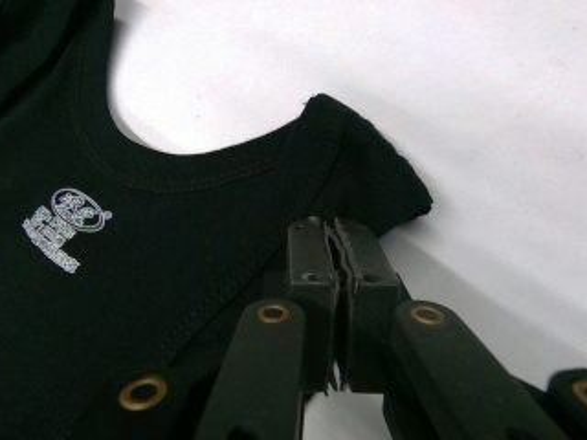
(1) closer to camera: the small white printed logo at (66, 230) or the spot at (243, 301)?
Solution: That's the spot at (243, 301).
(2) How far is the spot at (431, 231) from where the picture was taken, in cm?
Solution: Maybe 11.6 cm.
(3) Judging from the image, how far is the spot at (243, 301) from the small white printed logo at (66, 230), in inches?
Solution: Somewhere around 3.0 in.
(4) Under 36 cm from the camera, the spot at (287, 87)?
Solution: yes
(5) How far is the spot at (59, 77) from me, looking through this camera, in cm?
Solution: Approximately 16.3 cm.
